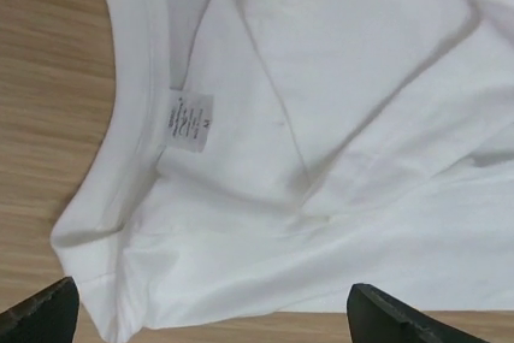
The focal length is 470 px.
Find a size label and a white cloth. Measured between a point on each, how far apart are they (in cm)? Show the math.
Size label: pixel (190, 117), depth ≈ 25.8 cm
White cloth: pixel (372, 71), depth ≈ 27.3 cm
Difference across the image ≈ 10.9 cm
Depth difference = 27.3 - 25.8 = 1.5 cm
Distance = √(difference across the image² + depth difference²) = √(10.9² + 1.5²) = 11.0 cm
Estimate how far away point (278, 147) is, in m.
0.277
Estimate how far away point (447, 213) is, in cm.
32.4
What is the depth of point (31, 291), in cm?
27.3
